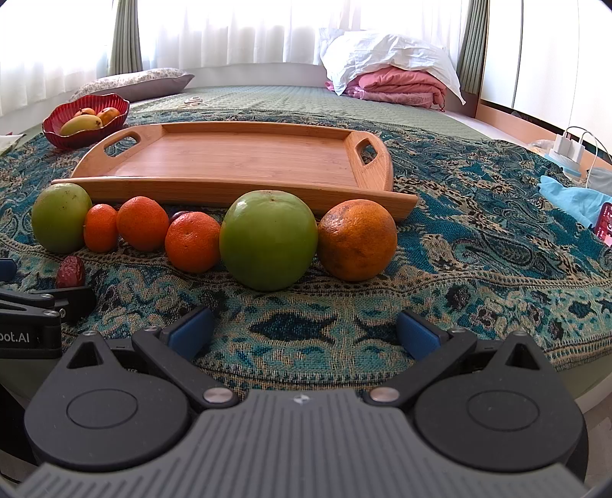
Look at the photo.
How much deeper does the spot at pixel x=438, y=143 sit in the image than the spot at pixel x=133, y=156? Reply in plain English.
The spot at pixel x=438, y=143 sits 0.19 metres further back.
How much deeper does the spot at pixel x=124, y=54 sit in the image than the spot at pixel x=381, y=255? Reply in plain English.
The spot at pixel x=124, y=54 sits 1.05 metres further back.
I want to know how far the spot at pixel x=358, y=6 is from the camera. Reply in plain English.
It's about 1.24 metres away.
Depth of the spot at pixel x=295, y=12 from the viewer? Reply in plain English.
It's 1.28 metres away.
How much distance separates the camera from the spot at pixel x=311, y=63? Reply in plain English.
The camera is 1.47 metres from the spot at pixel x=311, y=63.
